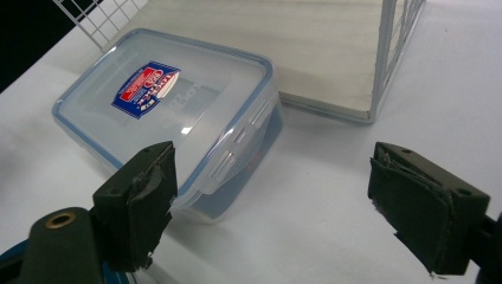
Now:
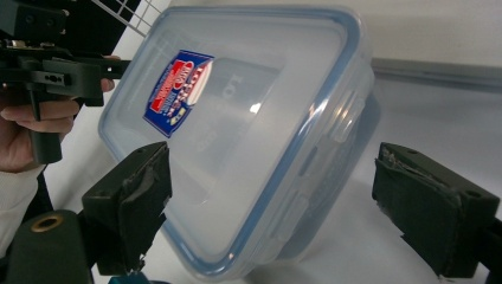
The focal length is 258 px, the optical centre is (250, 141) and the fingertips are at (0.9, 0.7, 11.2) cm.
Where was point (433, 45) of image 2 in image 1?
[313, 90]
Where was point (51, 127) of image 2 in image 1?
out of view
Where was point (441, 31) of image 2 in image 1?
[317, 83]
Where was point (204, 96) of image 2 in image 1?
[171, 94]
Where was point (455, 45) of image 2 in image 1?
[323, 92]
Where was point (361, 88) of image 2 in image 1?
[271, 99]
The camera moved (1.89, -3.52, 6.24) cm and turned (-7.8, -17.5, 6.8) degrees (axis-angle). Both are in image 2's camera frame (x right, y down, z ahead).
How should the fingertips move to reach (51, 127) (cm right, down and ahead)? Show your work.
Match in image 1: out of view, so can't triangulate
Depth ~ 25.4 cm
Right of the camera ~ -19.8 cm
Down from the camera ~ -1.4 cm
Offset = (right, down, depth) - fingertips = (-19.8, -1.4, 25.4) - (0.9, 0.7, 11.2) = (-20.7, -2.1, 14.2) cm
Between the fingers? no
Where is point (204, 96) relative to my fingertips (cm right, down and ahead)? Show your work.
Match in image 1: (171, 94)
Lens distortion: small
With the camera's turn undone = (171, 94) rotated by (7.8, 17.5, -6.8) degrees = (244, 65)
Disparity in x = 244 - 204 = 40 px
Pixels from centre = 244 - 250 = -6 px
Depth = (focal length * move right - pixels from centre * move ahead) / disparity = (258 * 1.89 - (-6) * 6.24) / 40 = (487.62 - (-37.44)) / 40 = 525.06 / 40 = 13.1 cm
Right of the camera = (x - centre x) * depth / focal length = (204 - 250) * 13.1 / 258 = -2.3 cm
Down from the camera = (y - centre y) * depth / focal length = (96 - 141) * 13.1 / 258 = -2.3 cm
Offset = (right, down, depth) - fingertips = (-2.3, -2.3, 13.1) - (0.9, 0.7, 11.2) = (-3.2, -3.0, 1.9) cm
Between the fingers? no
